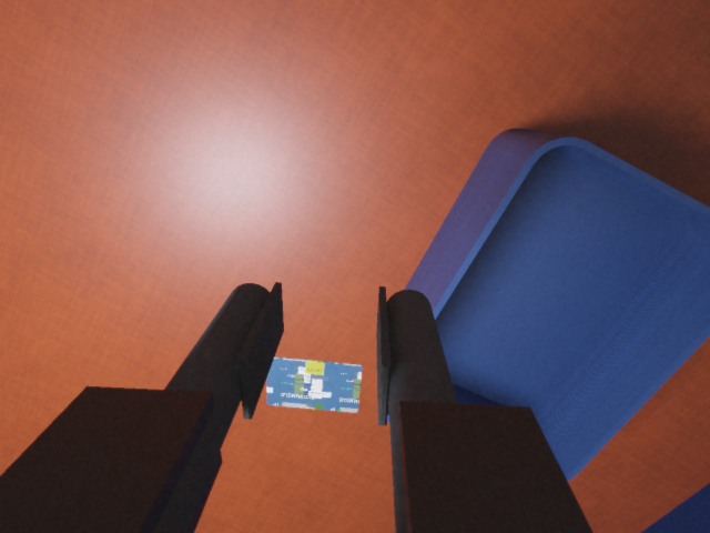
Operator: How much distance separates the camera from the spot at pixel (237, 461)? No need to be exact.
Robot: Approx. 41 centimeters.
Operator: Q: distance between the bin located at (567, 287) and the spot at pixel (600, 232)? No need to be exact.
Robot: Approx. 5 centimeters.
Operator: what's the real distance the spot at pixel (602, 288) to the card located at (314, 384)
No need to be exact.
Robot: Approx. 26 centimeters.
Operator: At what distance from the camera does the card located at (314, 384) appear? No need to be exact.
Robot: Approx. 37 centimeters.
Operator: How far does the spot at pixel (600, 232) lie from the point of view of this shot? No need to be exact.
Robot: Approx. 31 centimeters.
